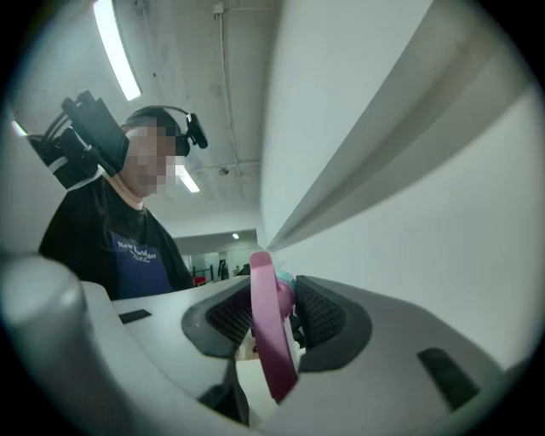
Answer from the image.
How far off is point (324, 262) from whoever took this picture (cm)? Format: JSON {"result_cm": 78}
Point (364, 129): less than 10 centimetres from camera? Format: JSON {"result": false}
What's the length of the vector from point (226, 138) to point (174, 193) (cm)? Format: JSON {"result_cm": 240}
